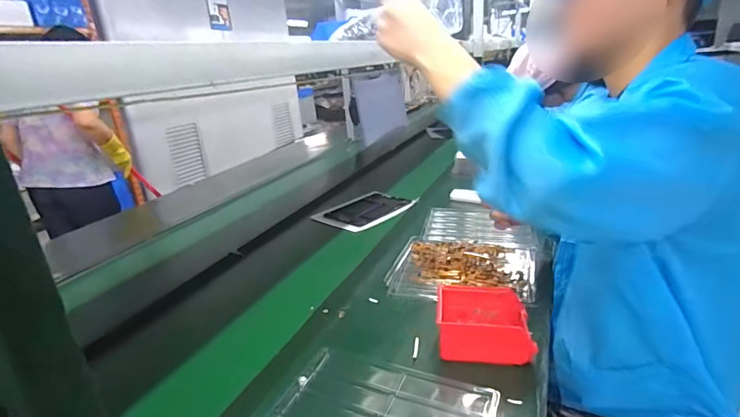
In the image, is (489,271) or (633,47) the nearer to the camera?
(633,47)

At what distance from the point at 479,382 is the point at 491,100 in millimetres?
383

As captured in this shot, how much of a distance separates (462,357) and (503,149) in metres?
0.327

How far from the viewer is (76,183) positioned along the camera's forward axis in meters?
1.822

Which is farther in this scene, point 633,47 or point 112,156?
point 112,156

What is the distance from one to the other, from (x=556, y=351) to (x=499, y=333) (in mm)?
178

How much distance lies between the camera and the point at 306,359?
63.2cm

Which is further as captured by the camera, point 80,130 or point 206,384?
point 80,130

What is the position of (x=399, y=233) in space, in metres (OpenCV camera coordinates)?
(0.072, 0.062, 1.048)

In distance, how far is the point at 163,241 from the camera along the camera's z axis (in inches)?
46.37

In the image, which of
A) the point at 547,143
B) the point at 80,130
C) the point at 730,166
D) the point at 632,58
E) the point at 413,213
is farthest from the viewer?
the point at 80,130

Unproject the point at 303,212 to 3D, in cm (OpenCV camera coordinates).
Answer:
(-19.8, 1.2, 126.8)

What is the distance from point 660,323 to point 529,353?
174 mm

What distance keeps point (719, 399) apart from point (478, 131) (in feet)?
1.656

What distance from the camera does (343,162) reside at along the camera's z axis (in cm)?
199.2

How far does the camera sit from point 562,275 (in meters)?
0.713

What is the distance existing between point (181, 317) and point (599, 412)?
0.747 metres

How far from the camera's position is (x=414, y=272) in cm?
85.9

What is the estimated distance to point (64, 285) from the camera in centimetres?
97.5

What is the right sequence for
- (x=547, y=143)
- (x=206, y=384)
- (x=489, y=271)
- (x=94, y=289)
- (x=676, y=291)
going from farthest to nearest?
(x=94, y=289)
(x=489, y=271)
(x=206, y=384)
(x=676, y=291)
(x=547, y=143)

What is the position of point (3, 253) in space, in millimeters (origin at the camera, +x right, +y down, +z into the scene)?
(-251, 31, 291)

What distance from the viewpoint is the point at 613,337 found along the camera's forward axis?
610mm

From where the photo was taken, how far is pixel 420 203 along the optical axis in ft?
4.134
